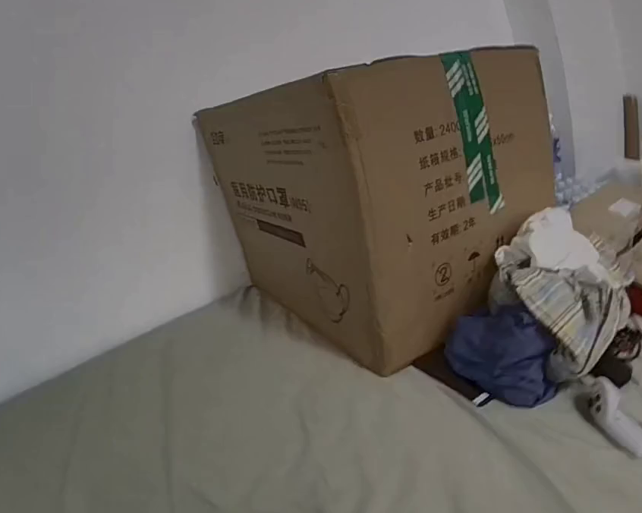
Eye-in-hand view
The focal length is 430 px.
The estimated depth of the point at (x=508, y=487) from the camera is 47.7 centimeters.
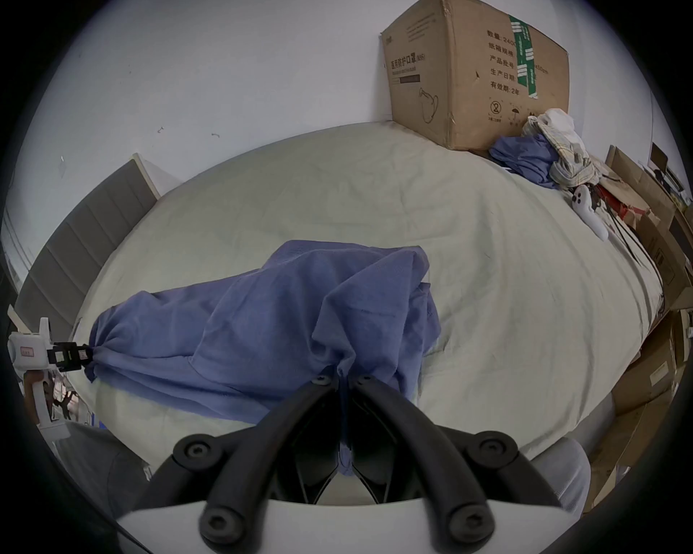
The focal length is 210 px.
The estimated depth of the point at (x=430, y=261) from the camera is 20.1 centimeters.
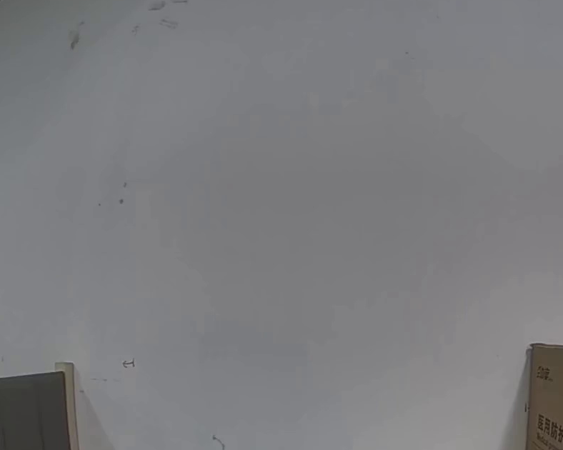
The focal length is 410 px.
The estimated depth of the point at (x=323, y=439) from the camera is 103.0 centimeters.
